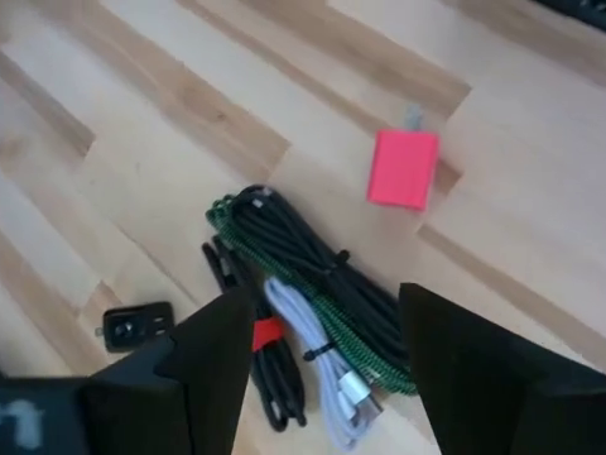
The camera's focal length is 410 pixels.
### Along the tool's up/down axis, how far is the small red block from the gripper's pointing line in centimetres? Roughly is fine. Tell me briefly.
Roughly 2 cm up.

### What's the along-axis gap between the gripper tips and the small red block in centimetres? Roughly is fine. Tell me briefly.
12 cm more.

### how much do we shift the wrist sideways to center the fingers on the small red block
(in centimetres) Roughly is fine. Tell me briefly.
Close to 5 cm to the right.

